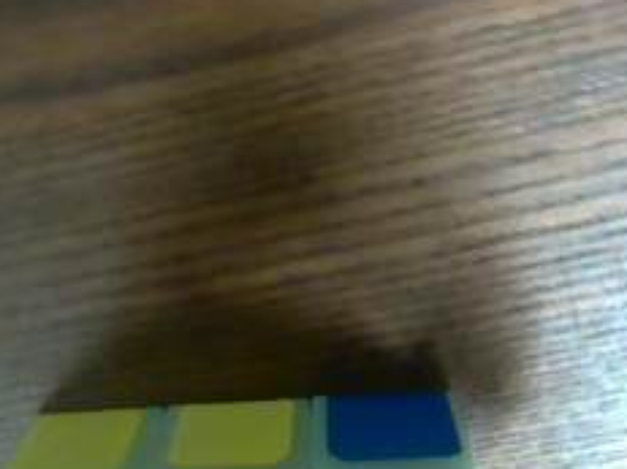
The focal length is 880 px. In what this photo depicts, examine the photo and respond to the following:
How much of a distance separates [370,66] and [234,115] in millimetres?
17

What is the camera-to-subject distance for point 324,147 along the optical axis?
0.343 feet

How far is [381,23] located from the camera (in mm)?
100

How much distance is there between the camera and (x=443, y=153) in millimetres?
105

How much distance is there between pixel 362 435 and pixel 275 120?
0.04 metres

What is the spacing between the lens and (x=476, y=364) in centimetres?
11.3

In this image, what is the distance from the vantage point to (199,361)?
0.11 metres

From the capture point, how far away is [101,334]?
113 millimetres

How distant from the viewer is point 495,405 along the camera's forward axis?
0.378 feet

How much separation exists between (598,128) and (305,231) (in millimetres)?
36

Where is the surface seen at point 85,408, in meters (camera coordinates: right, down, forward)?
(-0.031, 0.023, 0.116)

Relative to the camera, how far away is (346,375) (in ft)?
0.38

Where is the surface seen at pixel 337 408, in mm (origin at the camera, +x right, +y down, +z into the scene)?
(3, 22, 113)

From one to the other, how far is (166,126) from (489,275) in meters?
0.04

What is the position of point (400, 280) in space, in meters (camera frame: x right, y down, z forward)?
(0.011, 0.006, 0.110)

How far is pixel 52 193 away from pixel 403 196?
43 millimetres

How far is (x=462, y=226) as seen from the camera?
0.11 metres
